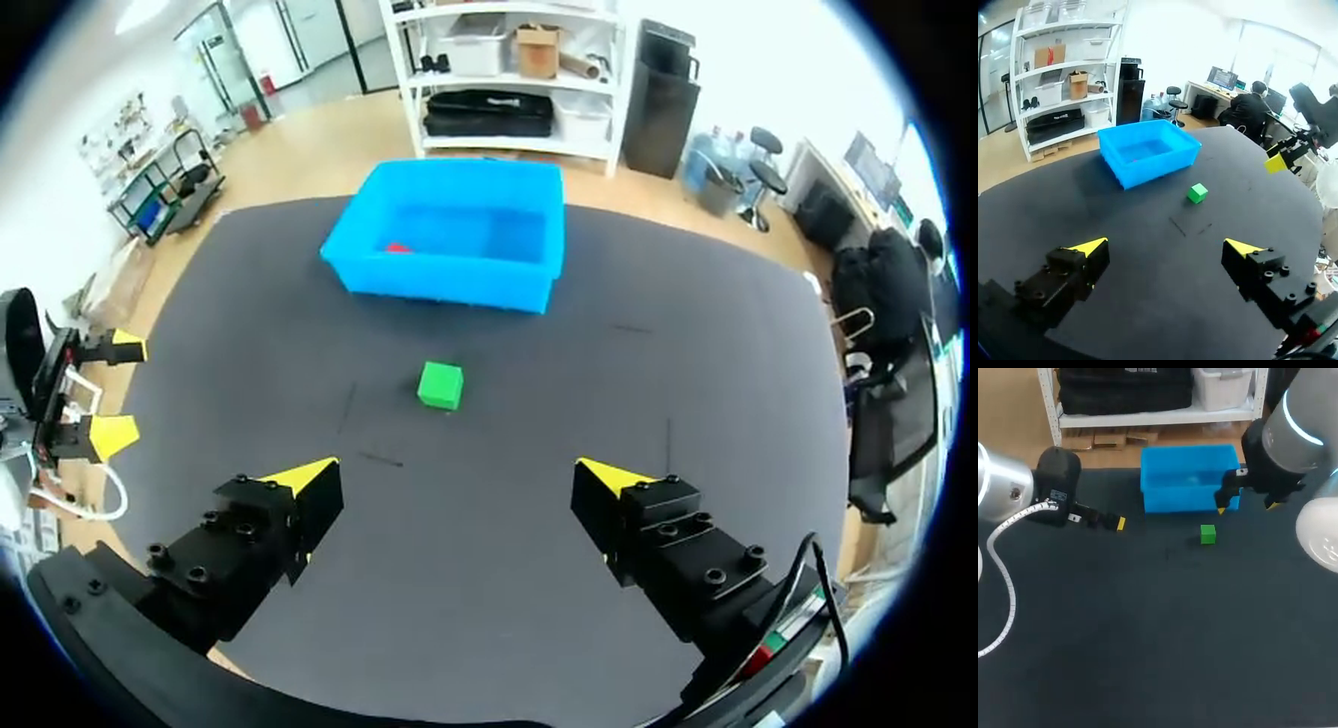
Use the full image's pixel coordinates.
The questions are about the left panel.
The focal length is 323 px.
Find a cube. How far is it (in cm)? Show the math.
Position in the image: (441, 384)
Edge pixels: (419, 381), (463, 390)
Size in pixels = sqrt((463 - 419)^2 + (390 - 381)^2) = 45 px
True size: about 3.6 cm
Distance from the camera = focal length * true size / size in pixels = 323 * 3.6 / 45 = 25.8 cm
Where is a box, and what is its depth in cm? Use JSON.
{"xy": [441, 279], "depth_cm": 29.0}
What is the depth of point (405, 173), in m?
0.35
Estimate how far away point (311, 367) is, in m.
0.31
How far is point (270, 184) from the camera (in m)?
1.81
